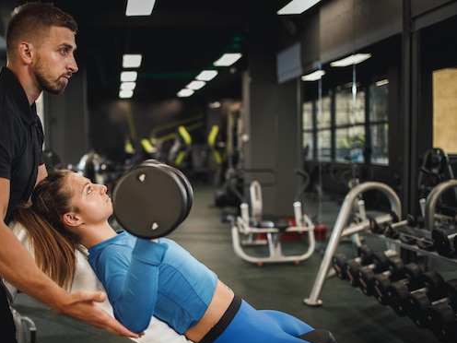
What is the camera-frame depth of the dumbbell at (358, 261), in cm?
324.6
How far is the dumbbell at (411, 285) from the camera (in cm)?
265.4
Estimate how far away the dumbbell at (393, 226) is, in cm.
311.5
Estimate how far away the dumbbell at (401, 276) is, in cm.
282.2
